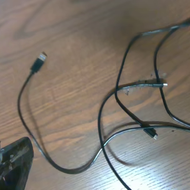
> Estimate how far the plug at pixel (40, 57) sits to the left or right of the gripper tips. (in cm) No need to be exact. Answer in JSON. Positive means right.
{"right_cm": -15}
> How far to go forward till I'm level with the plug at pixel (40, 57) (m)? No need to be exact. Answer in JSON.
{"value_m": 0.27}
